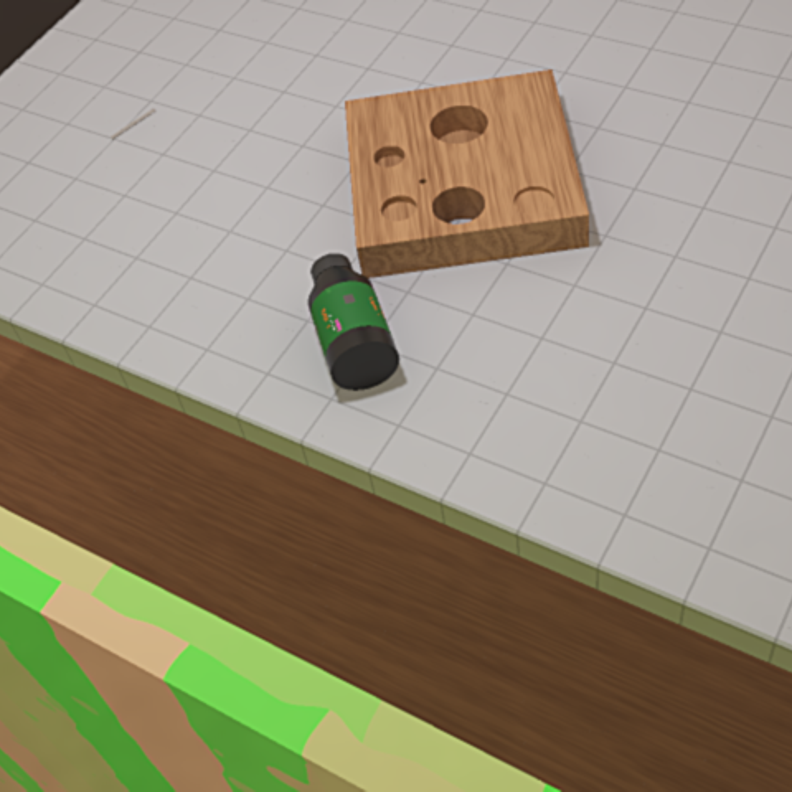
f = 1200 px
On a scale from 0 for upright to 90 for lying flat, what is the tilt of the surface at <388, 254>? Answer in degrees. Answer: 0 degrees
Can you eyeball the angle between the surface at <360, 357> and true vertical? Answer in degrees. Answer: 0 degrees
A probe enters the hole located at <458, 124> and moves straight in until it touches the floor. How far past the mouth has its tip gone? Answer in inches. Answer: 1.0 inches
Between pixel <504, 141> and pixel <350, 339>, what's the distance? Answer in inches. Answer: 8.9 inches
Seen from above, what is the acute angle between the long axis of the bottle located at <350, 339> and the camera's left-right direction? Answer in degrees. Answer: 74 degrees
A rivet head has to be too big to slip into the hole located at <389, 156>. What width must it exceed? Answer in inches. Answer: 1.0 inches
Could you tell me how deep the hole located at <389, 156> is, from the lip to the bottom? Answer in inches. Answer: 0.4 inches
